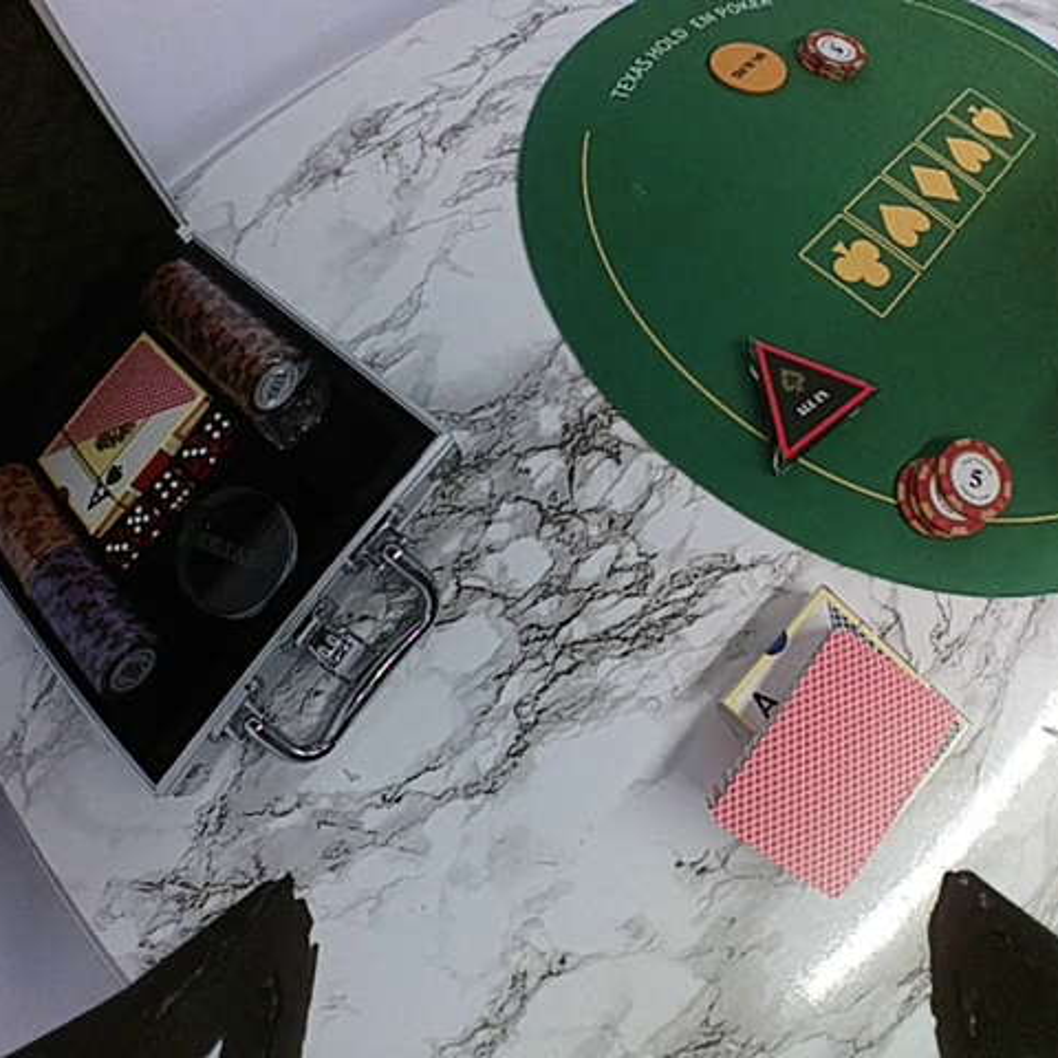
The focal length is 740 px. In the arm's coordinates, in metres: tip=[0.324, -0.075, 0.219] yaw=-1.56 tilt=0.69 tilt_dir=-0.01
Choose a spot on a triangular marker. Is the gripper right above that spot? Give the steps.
Triangular marker: at (810, 397)
Spot straight below the gripper: (611, 802)
Offset right in the picture ≈ 0.094 m
Offset up in the picture ≈ 0.176 m
Picture right, in the arm's axes = (cos(yaw), sin(yaw)) = (cos(-1.56), sin(-1.56)) = (0.011, -1.000)
Picture up, in the arm's axes = (-sin(yaw), cos(yaw)) = (1.000, 0.011)
Move = offset right * picture right + offset up * picture up = 0.094 * (0.011, -1.000) + 0.176 * (1.000, 0.011) = (0.177, -0.092) m
Goal = tip + move = (0.324, -0.075) + (0.177, -0.092) = (0.501, -0.167) m
Length of the move = sqrt(0.177^2 + (-0.092)^2) = 0.199 m
Lined up (within 0.02 m)? 0.199 >= 0.02, so no
